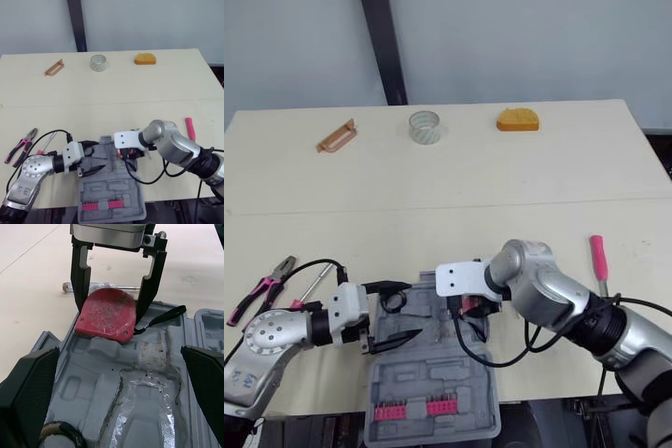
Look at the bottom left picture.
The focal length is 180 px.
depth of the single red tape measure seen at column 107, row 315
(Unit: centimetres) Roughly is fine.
19 cm
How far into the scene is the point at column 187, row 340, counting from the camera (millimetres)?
176 mm
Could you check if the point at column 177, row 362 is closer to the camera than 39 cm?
Yes
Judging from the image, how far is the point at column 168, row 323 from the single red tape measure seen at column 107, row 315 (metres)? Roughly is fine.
0.07 m
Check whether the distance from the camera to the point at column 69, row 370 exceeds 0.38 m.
No
